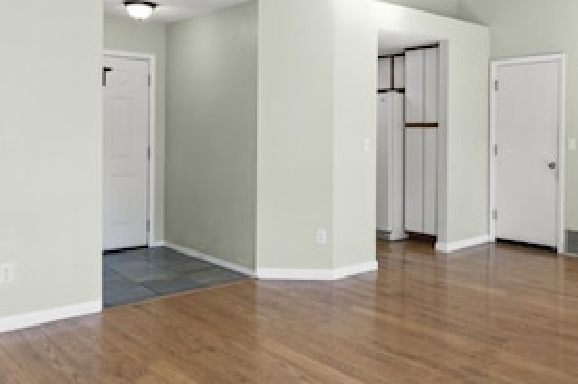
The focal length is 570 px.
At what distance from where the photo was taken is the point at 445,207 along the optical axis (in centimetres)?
621

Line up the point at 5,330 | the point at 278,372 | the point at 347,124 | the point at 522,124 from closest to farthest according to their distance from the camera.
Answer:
the point at 278,372, the point at 5,330, the point at 347,124, the point at 522,124

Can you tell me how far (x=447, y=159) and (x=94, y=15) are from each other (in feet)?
12.5

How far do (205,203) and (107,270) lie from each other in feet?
3.51

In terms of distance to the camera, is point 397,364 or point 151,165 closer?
point 397,364

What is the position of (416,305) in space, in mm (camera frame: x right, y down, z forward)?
(1017, 877, 4457)

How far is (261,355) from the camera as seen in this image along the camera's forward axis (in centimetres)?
357

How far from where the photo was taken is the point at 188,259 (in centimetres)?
601

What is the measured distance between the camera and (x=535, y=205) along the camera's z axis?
6236 mm

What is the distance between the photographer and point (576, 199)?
19.2 ft

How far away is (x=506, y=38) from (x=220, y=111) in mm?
3428

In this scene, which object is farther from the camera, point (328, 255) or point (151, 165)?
point (151, 165)

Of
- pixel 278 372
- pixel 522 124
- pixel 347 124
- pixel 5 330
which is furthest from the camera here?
pixel 522 124

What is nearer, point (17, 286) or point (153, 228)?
point (17, 286)

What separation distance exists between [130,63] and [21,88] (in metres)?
2.41

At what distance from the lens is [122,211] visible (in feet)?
21.3

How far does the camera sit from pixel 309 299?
183 inches

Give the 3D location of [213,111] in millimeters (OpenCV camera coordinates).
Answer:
(-702, -806, 5678)

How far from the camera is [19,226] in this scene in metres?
4.10

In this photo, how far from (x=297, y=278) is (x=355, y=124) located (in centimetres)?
149

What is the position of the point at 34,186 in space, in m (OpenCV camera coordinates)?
(-1.69, -0.06, 4.13)

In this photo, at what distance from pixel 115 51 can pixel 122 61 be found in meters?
0.18

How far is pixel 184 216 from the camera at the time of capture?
20.5 feet
